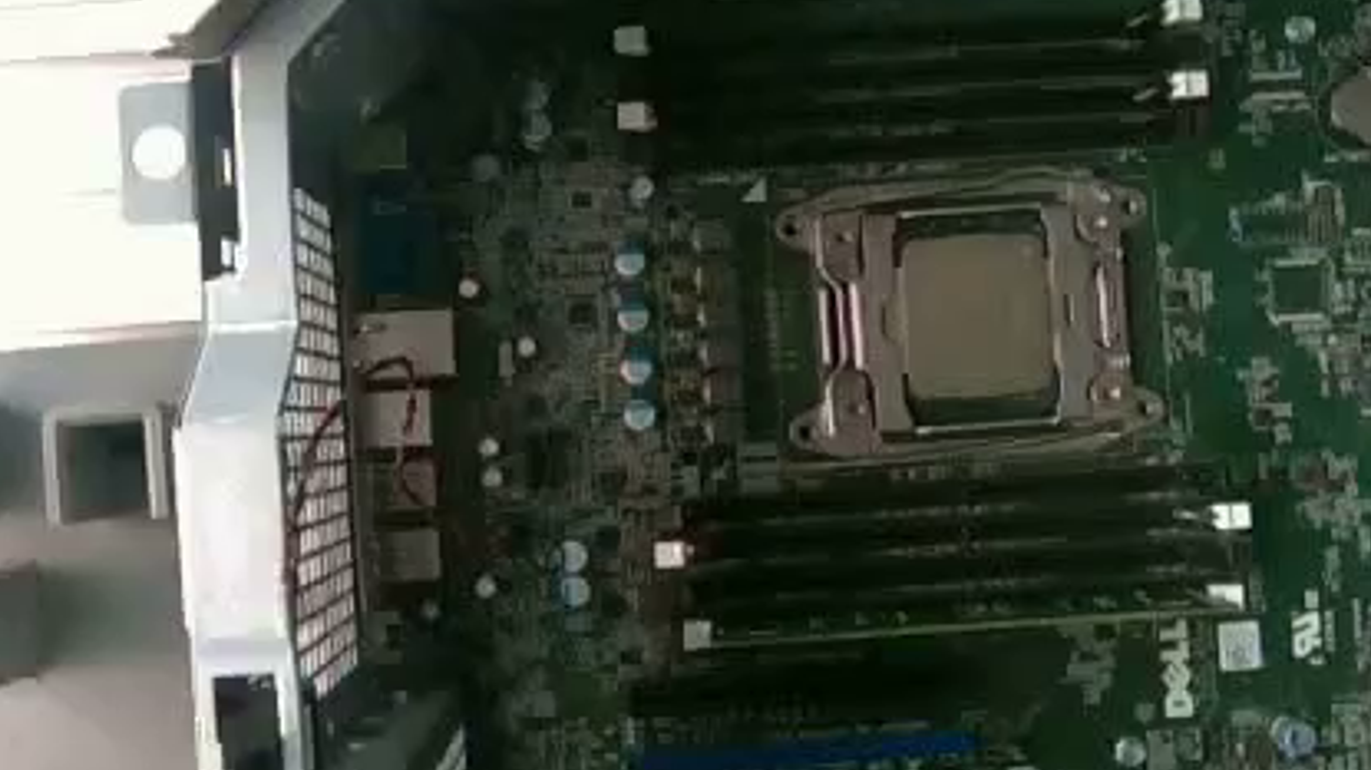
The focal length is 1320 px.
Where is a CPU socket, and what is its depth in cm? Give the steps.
Position in the image: (976, 289)
Opposite edges: (819, 324), (1126, 303)
Apparent span = √((1126 - 819)² + (324 - 303)²) = 308 px
Physical span ≈ 8.4 cm
Distance from the camera = focal length · physical span / apparent span = 1320 · 8.4 / 308 = 36.0 cm
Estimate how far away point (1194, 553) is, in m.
0.355
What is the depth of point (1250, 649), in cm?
35.8
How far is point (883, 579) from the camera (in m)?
0.353
